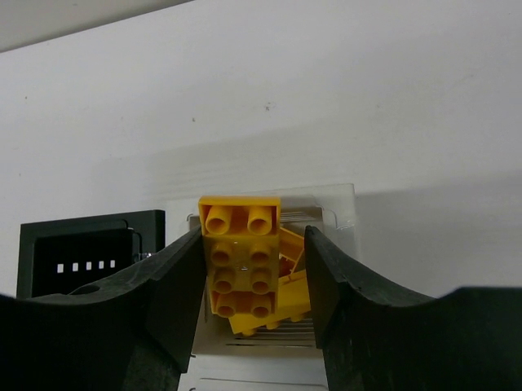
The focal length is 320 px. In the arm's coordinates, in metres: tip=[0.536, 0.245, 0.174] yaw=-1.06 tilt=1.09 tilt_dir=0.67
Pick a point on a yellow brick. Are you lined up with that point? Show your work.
Yellow brick: at (241, 261)
Spot straight below the gripper: (255, 234)
Gap right in the image ≈ -0.004 m
Gap up in the image ≈ -0.013 m
Image right, in the arm's axes = (cos(yaw), sin(yaw)) = (cos(-1.06), sin(-1.06)) = (0.489, -0.872)
Image up, in the arm's axes = (-sin(yaw), cos(yaw)) = (0.872, 0.489)
Move = gap right × image right + gap up × image up = -0.004 × (0.489, -0.872) + (-0.013) × (0.872, 0.489) = (-0.013, -0.003) m
Goal = tip + move = (0.536, 0.245) + (-0.013, -0.003) = (0.523, 0.242) m
Length of the move = √((-0.013)² + (-0.003)²) = 0.013 m
Lined up (within 0.02 m)? 0.013 < 0.02, so yes
